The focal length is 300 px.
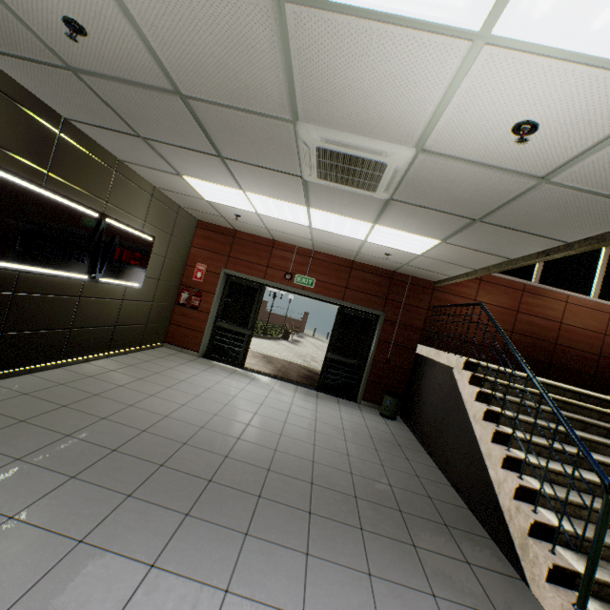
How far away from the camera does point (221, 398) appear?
517 centimetres

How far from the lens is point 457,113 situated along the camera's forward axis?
1.93 meters

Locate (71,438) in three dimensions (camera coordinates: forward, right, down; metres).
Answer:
(3.01, -2.30, 1.32)

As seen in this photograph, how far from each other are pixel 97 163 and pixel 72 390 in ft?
10.3

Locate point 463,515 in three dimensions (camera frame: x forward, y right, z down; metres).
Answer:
(3.59, 1.87, 2.47)

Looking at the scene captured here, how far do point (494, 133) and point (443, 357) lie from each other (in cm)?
442

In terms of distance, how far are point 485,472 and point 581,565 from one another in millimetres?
1208

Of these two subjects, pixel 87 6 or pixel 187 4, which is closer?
pixel 187 4

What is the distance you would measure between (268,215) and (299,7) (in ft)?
13.4

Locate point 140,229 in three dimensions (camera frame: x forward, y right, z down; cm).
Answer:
(560, -302, -139)

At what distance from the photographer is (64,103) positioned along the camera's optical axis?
329 cm

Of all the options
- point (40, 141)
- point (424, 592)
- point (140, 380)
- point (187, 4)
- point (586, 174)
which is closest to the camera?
point (187, 4)

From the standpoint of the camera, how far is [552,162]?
7.00ft

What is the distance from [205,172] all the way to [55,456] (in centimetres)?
360

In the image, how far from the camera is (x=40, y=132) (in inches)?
136

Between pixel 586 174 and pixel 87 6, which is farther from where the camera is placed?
pixel 586 174

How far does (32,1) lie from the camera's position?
6.46 feet

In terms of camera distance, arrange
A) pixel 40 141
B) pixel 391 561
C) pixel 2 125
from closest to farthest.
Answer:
1. pixel 391 561
2. pixel 2 125
3. pixel 40 141

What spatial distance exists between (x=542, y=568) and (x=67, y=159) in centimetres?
661

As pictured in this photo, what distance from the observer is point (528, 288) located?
7.17 m

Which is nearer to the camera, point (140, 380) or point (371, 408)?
point (140, 380)

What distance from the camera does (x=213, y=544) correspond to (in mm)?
2236

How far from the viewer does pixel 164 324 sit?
24.3 ft
